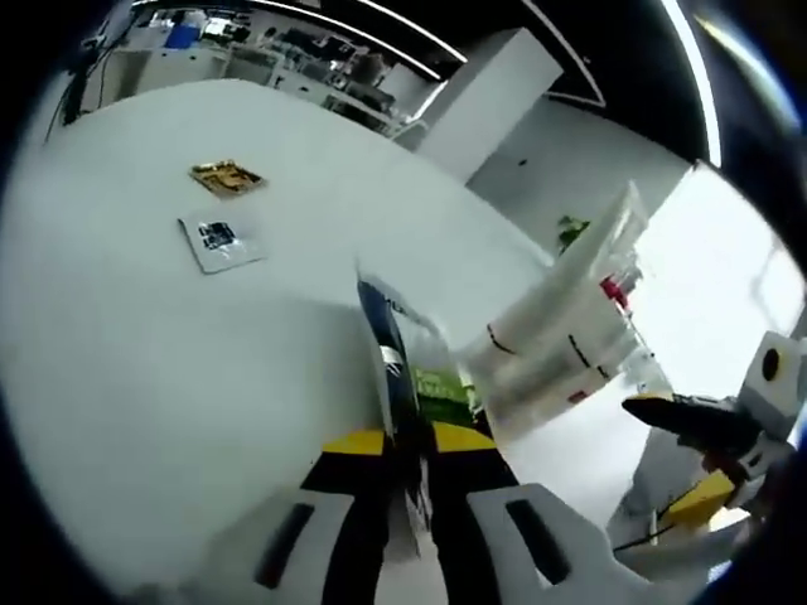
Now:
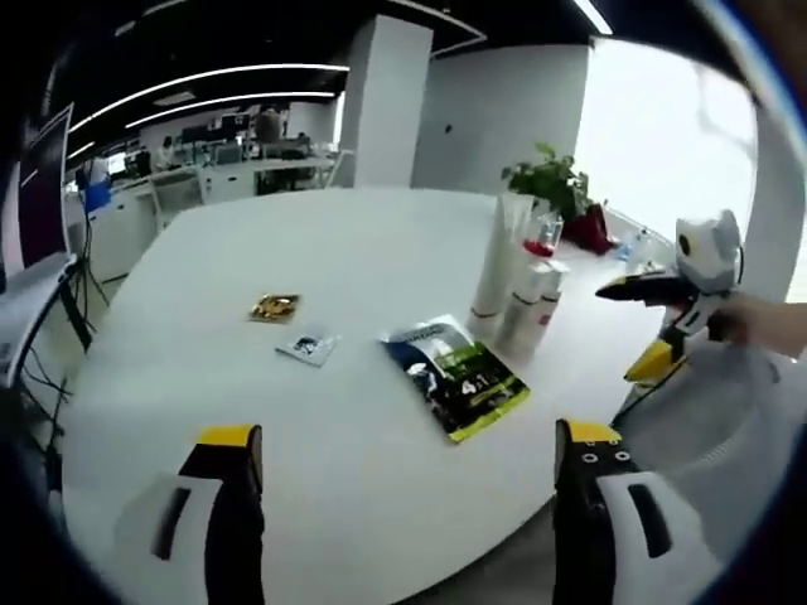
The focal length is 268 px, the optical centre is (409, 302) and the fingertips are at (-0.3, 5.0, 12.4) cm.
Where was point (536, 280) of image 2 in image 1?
[613, 338]
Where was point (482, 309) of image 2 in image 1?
[503, 336]
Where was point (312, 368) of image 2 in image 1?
[198, 270]
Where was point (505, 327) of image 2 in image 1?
[528, 378]
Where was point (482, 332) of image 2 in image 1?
[482, 367]
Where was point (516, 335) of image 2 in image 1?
[533, 398]
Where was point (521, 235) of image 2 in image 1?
[605, 269]
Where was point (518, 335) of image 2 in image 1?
[535, 403]
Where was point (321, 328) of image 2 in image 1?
[255, 226]
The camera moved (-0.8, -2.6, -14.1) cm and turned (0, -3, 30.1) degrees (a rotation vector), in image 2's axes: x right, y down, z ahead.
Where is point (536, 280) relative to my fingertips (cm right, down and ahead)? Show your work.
Match in image 1: (613, 338)
Lens distortion: too large to triangulate
Estimated depth ~ 26.7 cm
Right of the camera ~ 13.8 cm
Down from the camera ~ -2.4 cm
Offset = (right, down, depth) - fingertips = (13.8, -2.4, 26.7) - (-0.3, 5.0, 12.4) = (14.1, -7.4, 14.3) cm
Between the fingers? no
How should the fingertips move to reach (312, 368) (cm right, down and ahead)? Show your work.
Match in image 1: (198, 270)
Lens distortion: too large to triangulate
Estimated depth ~ 26.7 cm
Right of the camera ~ -10.4 cm
Down from the camera ~ 7.1 cm
Offset = (right, down, depth) - fingertips = (-10.4, 7.1, 26.7) - (-0.3, 5.0, 12.4) = (-10.1, 2.1, 14.3) cm
Between the fingers? no
